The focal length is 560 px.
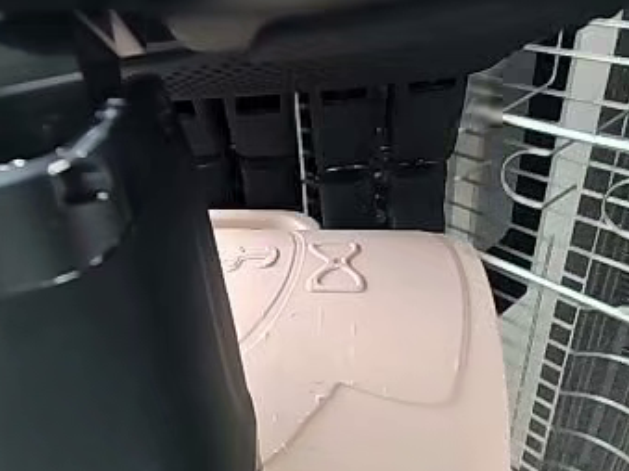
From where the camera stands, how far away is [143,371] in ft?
0.220

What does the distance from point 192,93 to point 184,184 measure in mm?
35

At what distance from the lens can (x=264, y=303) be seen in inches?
4.33

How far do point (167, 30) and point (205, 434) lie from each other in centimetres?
5.2

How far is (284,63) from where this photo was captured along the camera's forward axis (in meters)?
0.084

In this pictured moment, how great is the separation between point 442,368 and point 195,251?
0.192ft

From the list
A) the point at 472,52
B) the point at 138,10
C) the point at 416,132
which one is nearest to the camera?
the point at 138,10

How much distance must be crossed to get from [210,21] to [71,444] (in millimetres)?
52

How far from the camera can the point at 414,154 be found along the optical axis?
13.1cm

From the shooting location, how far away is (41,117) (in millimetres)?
60

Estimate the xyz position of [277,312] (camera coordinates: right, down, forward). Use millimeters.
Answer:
(-7, 15, 109)

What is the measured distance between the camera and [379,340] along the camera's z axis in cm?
11.0

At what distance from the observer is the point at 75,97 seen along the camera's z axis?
0.059m

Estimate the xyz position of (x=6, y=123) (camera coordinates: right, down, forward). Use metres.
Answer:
(-0.035, -0.013, 0.060)

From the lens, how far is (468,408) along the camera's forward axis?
0.345 ft

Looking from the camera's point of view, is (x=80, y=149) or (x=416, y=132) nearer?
(x=80, y=149)

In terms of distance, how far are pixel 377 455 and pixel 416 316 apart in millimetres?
28

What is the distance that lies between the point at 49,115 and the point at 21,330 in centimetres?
2.5

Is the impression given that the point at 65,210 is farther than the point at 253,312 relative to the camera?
No

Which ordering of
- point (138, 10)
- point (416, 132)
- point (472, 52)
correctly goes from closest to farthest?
point (138, 10) → point (472, 52) → point (416, 132)

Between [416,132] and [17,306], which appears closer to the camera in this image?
[17,306]

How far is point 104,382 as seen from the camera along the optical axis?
6.5cm

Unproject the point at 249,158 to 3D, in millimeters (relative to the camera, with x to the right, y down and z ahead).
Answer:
(-16, -19, 138)
